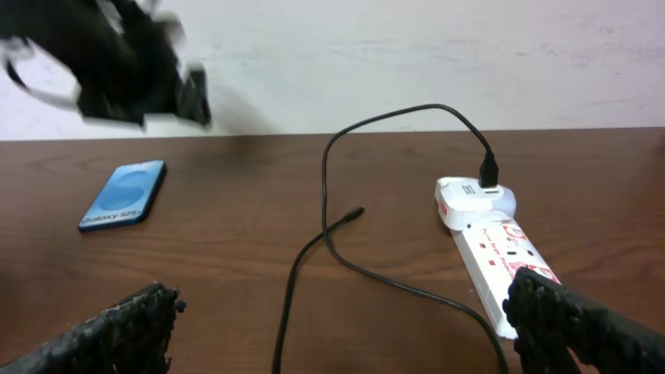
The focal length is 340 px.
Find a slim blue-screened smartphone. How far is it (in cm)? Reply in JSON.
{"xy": [126, 197], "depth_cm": 43.2}
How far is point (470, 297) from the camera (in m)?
0.294
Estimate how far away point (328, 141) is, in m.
0.580
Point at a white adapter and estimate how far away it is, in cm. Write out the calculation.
Pixel: (476, 209)
Opposite edges: (465, 264), (525, 235)
Apparent size = sqrt((525 - 465)^2 + (264 - 235)^2) = 67 px
True size: about 6.5 cm
Depth = focal length * true size / apparent size = 340 * 6.5 / 67 = 33.0 cm
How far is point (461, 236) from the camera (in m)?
0.334
